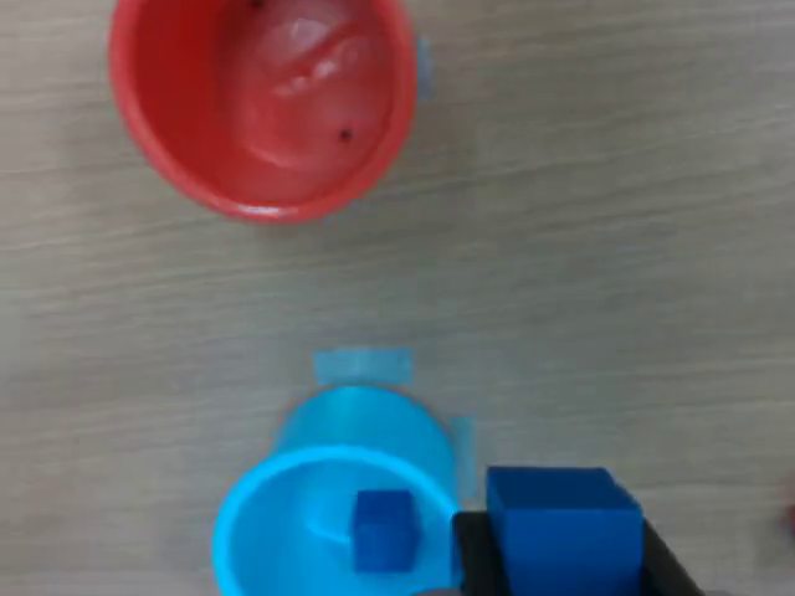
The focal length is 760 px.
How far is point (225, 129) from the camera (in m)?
0.30
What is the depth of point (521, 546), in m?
0.13
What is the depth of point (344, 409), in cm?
31.3
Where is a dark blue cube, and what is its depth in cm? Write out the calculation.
Position in the image: (385, 524)
Edges: (352, 532), (419, 532)
Apparent span = 419 − 352 = 67 px
True span ≈ 3.0 cm
Depth = focal length × true span / apparent span = 760 × 3.0 / 67 = 34.0 cm
